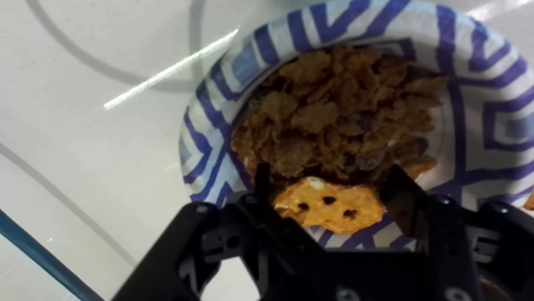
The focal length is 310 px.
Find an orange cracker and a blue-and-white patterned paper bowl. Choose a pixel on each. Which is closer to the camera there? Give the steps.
Orange cracker: at (333, 209), depth ≈ 15.6 cm
Blue-and-white patterned paper bowl: at (200, 133), depth ≈ 12.7 cm
Depths: 12.7 < 15.6
Closer: blue-and-white patterned paper bowl
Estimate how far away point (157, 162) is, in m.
0.19
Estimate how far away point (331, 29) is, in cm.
9.5
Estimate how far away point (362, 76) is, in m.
0.12
